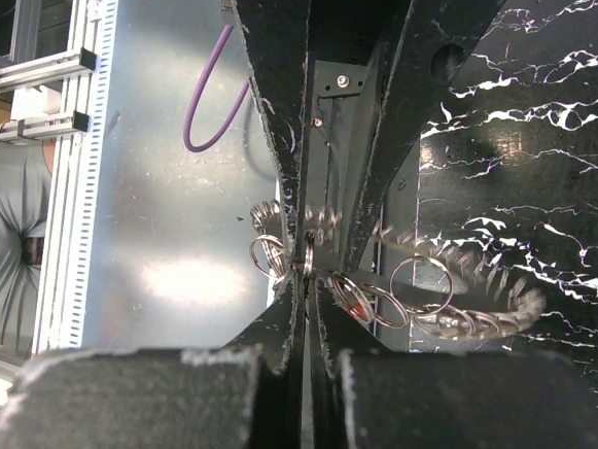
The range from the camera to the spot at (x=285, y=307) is 10 cm.
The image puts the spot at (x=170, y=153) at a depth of 59 cm.
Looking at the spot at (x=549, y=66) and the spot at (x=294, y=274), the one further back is the spot at (x=549, y=66).
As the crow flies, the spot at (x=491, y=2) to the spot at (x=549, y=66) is 36 cm.
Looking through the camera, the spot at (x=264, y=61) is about 10 cm away.
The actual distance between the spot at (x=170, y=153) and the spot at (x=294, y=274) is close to 51 cm.
